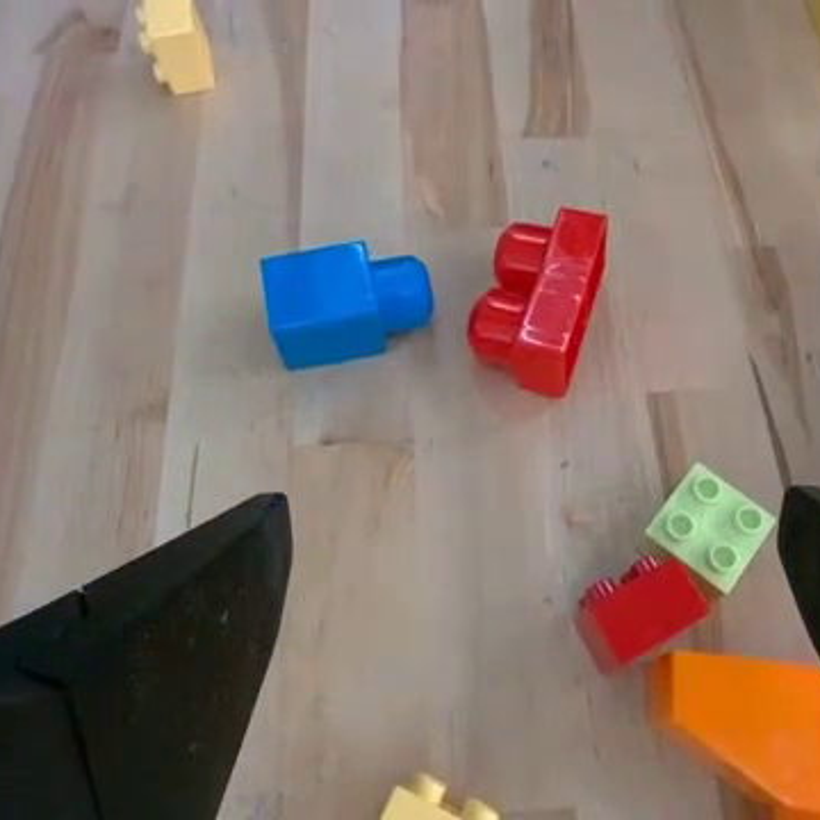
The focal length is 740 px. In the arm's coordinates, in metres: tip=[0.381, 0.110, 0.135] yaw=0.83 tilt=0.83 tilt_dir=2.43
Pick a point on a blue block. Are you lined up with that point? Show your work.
Blue block: pixel (342, 299)
Where the gripper would land, going straight down: (536, 664)
Error right in the picture ≈ -0.065 m
Error up in the picture ≈ 0.115 m
Picture right, in the arm's axes = (cos(yaw), sin(yaw)) = (cos(0.83), sin(0.83)) = (0.675, 0.738)
Picture up, in the arm's axes = (-sin(yaw), cos(yaw)) = (-0.738, 0.675)
Move = error right * picture right + error up * picture up = -0.065 * (0.675, 0.738) + 0.115 * (-0.738, 0.675) = (-0.129, 0.030) m
Target = tip + move = (0.381, 0.110) + (-0.129, 0.030) = (0.252, 0.140) m
Distance to move = sqrt((-0.129)^2 + 0.030^2) = 0.132 m
Lined up (within 0.02 m)? 0.132 >= 0.02, so no
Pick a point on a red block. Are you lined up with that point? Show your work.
Red block: pixel (529, 315)
Where the gripper would land, going straight down: (536, 664)
Error right in the picture ≈ 0.000 m
Error up in the picture ≈ 0.110 m
Picture right, in the arm's axes = (cos(yaw), sin(yaw)) = (cos(0.83), sin(0.83)) = (0.675, 0.738)
Picture up, in the arm's axes = (-sin(yaw), cos(yaw)) = (-0.738, 0.675)
Move = error right * picture right + error up * picture up = 0.000 * (0.675, 0.738) + 0.110 * (-0.738, 0.675) = (-0.081, 0.074) m
Target = tip + move = (0.381, 0.110) + (-0.081, 0.074) = (0.300, 0.184) m
Distance to move = sqrt((-0.081)^2 + 0.074^2) = 0.110 m
Lined up (within 0.02 m)? 0.110 >= 0.02, so no
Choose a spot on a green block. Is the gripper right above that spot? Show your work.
Green block: pixel (711, 525)
Where the gripper would land, going straight down: (536, 664)
Error right in the picture ≈ 0.057 m
Error up in the picture ≈ 0.040 m
Picture right, in the arm's axes = (cos(yaw), sin(yaw)) = (cos(0.83), sin(0.83)) = (0.675, 0.738)
Picture up, in the arm's axes = (-sin(yaw), cos(yaw)) = (-0.738, 0.675)
Move = error right * picture right + error up * picture up = 0.057 * (0.675, 0.738) + 0.040 * (-0.738, 0.675) = (0.009, 0.069) m
Target = tip + move = (0.381, 0.110) + (0.009, 0.069) = (0.390, 0.179) m
Distance to move = sqrt(0.009^2 + 0.069^2) = 0.070 m
Lined up (within 0.02 m)? 0.070 >= 0.02, so no
